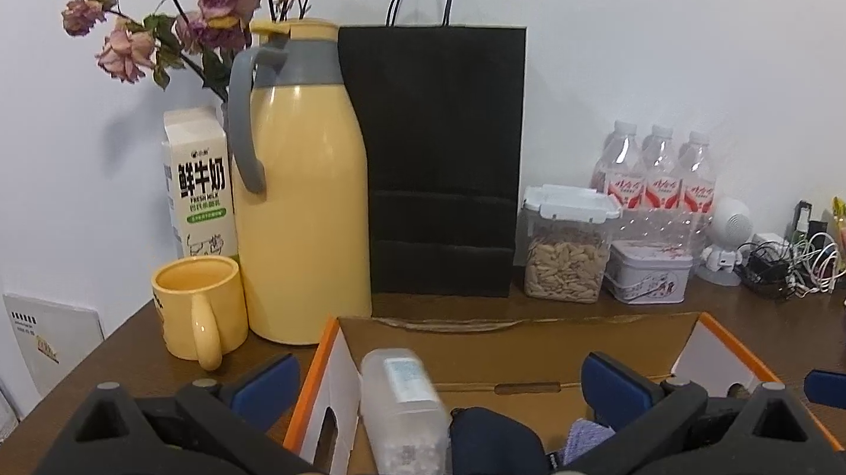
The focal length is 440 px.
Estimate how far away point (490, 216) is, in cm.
52.3
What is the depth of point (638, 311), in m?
0.513
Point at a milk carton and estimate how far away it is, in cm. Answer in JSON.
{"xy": [195, 145], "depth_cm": 44.3}
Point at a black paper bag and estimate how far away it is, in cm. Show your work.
Pixel: (436, 98)
Edge pixels: (422, 292), (433, 26)
Apparent size = sqrt((433 - 422)**2 + (292 - 26)**2) = 266 px
True size ~ 32.2 cm
Depth = focal length * true size / apparent size = 440 * 32.2 / 266 = 53.3 cm
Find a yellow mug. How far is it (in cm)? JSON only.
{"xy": [199, 293], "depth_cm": 35.5}
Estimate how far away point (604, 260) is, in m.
0.515
